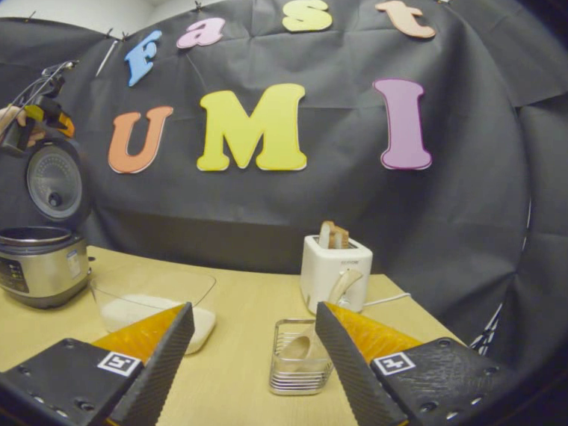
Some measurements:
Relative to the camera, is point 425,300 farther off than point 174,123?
no
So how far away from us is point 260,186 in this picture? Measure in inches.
Point 260,186 sits about 28 in away.
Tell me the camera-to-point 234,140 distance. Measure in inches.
Roughly 28 in from the viewpoint.
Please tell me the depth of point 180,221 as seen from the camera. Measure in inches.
The camera is 30 in from point 180,221.
